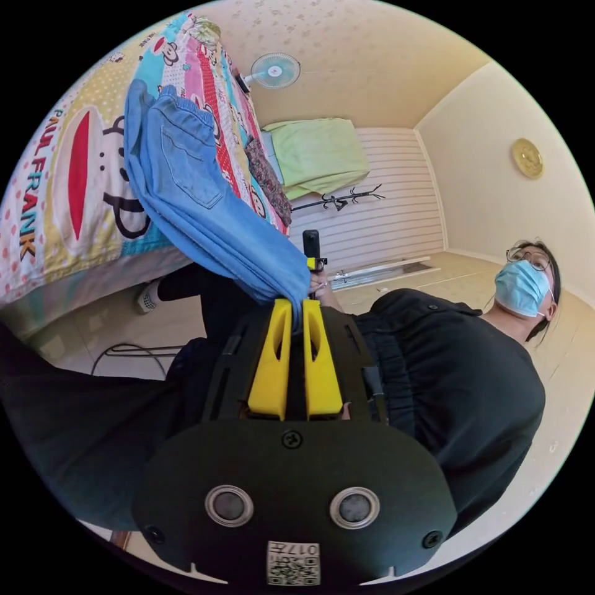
**Question:** Judging by depth only, is point (212, 300) nearer to the viewer than point (334, 212)?
**Answer:** Yes.

**Question:** What's the straight distance from point (242, 427) over to point (290, 154)?
**Answer:** 2.23 metres.

**Question:** please estimate depth for point (387, 219)
**Answer:** 2.02 metres.

